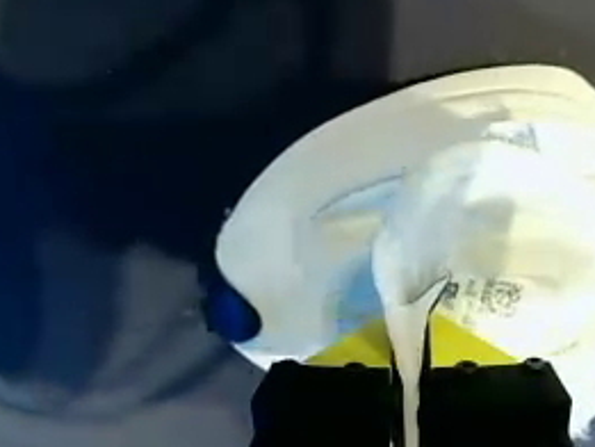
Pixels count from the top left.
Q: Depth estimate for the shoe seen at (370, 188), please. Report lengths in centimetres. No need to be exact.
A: about 11 cm
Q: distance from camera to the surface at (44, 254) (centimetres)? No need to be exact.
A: about 17 cm
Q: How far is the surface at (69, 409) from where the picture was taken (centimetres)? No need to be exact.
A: about 20 cm
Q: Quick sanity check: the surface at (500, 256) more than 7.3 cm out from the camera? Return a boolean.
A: true
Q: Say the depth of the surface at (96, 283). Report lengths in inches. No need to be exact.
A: about 7 in
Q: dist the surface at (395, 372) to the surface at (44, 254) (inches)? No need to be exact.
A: about 6 in
